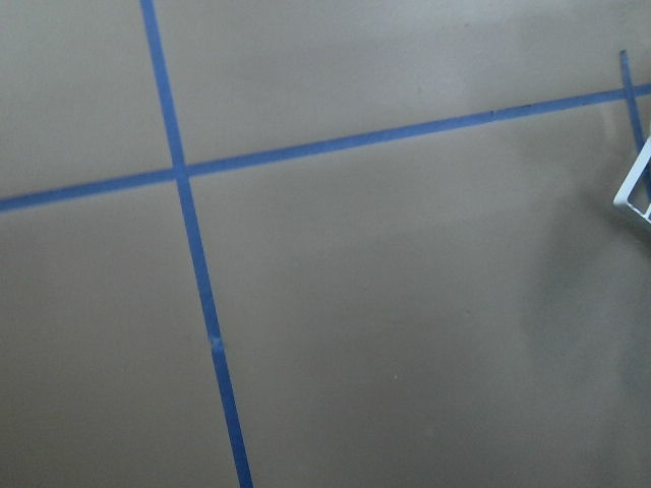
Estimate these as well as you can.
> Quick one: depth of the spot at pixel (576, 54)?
The spot at pixel (576, 54) sits about 16.5in away.
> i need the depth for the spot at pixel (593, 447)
Roughly 16.2in.
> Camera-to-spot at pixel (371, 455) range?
Somewhere near 15.1in.
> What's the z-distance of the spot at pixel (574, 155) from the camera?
Looks like 16.4in.
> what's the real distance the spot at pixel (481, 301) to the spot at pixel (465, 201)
Estimated: 3.4in.
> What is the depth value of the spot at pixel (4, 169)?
Estimated at 13.8in.
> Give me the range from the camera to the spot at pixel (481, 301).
Somewhere near 15.8in.
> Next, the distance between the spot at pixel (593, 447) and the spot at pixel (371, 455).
The distance is about 7.8in.
